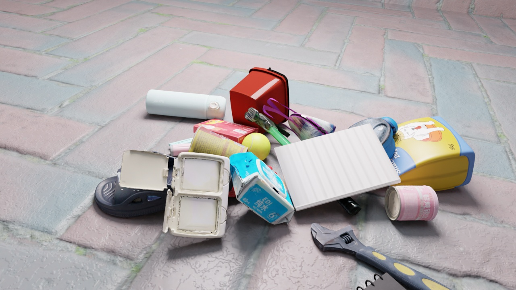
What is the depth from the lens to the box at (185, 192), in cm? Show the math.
Edges: (119, 184), (229, 184)
True size across the line of sight ~ 17.9 cm
Size in the image = 229 - 119 = 110 px
Focal length ~ 370 px
Depth = focal length * true size / size in the image = 370 * 17.9 / 110 = 60.2 cm
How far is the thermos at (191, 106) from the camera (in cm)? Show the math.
Edges: (145, 101), (225, 109)
True size across the line of sight ~ 21.3 cm
Size in the image = sqrt((225 - 145)**2 + (109 - 101)**2) = 80 px
Depth = focal length * true size / size in the image = 370 * 21.3 / 80 = 98.5 cm
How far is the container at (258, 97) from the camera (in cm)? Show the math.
Edges: (260, 67), (260, 132)
True size across the line of sight ~ 17.0 cm
Size in the image = 132 - 67 = 65 px
Depth = focal length * true size / size in the image = 370 * 17.0 / 65 = 96.8 cm
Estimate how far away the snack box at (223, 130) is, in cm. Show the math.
Edges: (193, 129), (258, 131)
True size across the line of sight ~ 15.7 cm
Size in the image = sqrt((258 - 193)**2 + (131 - 129)**2) = 65 px
Depth = focal length * true size / size in the image = 370 * 15.7 / 65 = 89.4 cm
